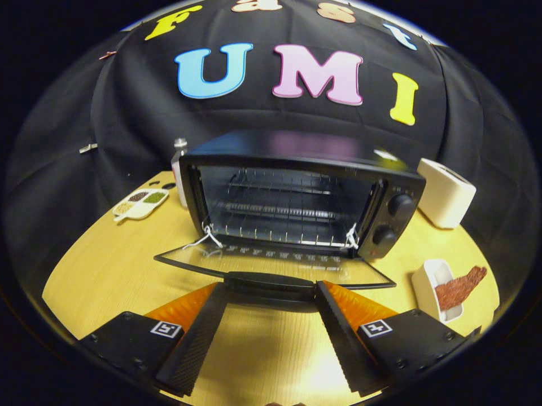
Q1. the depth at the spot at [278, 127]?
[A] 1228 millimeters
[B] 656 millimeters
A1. B

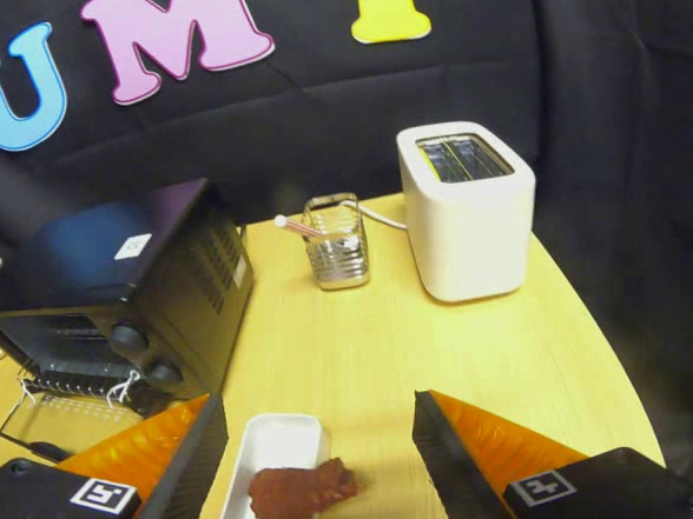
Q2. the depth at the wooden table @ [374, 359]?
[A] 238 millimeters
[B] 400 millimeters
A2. B

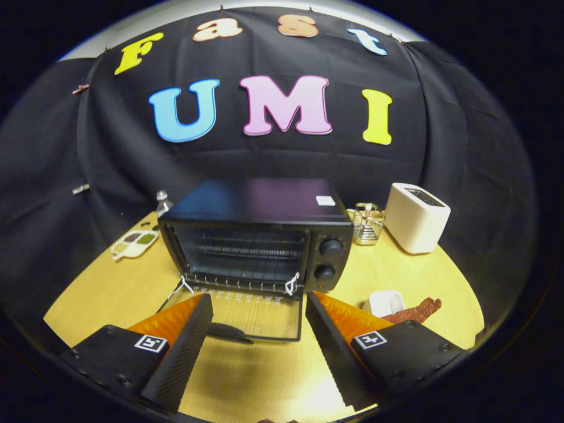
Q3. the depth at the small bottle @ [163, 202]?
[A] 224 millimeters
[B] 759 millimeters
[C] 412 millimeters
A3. C

